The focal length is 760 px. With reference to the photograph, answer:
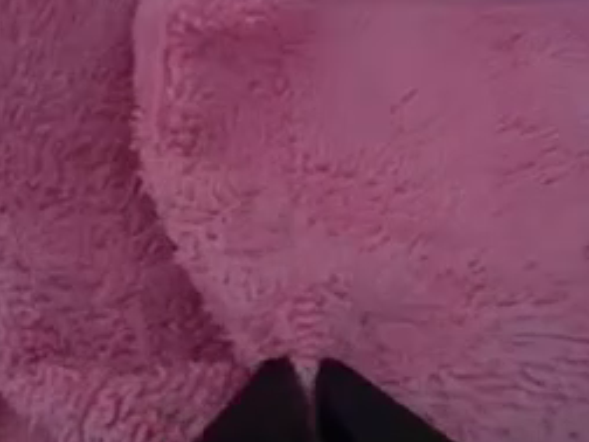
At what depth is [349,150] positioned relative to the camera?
0.15m

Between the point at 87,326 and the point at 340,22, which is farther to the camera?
the point at 340,22

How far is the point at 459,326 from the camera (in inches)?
5.26

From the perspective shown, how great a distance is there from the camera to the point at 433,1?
0.568 ft

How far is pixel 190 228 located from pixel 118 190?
0.064 ft

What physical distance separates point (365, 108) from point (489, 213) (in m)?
0.03

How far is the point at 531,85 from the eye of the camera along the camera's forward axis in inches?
6.55

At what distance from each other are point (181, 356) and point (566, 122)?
3.77 inches

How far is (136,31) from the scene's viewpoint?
146mm

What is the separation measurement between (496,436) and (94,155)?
0.09 m

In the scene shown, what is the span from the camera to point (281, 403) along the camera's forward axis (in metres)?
0.09

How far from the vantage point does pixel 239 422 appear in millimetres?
81

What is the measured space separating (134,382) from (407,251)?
55 millimetres

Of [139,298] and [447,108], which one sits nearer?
[139,298]

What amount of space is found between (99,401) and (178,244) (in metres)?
0.03

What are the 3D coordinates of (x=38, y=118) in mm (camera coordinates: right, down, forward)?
(-47, -19, 137)

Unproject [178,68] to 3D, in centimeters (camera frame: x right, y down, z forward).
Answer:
(-2.2, -2.8, 14.2)

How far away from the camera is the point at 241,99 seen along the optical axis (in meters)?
0.15

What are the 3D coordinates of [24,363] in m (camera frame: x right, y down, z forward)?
(-0.043, 0.023, 0.118)

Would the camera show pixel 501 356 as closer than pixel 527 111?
Yes

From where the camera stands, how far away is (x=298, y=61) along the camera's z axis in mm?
154
